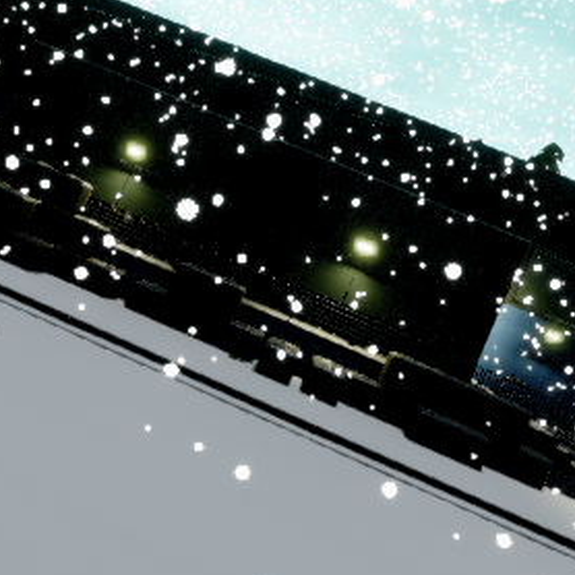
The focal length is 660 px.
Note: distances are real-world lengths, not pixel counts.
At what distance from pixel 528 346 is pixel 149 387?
20.8 meters

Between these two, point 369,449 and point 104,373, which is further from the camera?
point 369,449

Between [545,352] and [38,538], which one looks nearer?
[38,538]

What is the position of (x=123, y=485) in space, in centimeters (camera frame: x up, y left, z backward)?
(-245, 208, -829)

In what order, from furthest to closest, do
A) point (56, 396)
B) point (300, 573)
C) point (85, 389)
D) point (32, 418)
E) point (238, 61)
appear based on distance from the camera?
point (238, 61) > point (85, 389) > point (56, 396) > point (32, 418) > point (300, 573)

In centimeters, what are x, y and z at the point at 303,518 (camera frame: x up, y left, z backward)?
(-335, -20, -987)

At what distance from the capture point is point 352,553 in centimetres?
941

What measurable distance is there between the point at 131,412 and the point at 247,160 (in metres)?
11.8

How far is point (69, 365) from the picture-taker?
1214 cm

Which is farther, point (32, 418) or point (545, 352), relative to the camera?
point (545, 352)

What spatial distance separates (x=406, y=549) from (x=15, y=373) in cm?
673

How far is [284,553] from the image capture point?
8458 mm

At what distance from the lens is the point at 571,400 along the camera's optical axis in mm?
29196

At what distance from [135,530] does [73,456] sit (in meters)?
1.64

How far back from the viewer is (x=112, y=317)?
16.6 m

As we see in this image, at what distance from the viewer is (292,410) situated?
15.0 m

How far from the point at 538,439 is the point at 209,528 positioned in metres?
13.8

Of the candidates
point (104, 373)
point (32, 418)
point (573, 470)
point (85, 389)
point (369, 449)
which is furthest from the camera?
point (573, 470)

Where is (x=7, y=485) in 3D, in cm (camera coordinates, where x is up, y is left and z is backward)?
(-211, 303, -706)

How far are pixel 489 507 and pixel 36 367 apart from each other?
9.82m

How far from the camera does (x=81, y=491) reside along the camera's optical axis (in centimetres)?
768

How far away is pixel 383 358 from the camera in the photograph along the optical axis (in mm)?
20704

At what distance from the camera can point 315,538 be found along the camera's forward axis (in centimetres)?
933
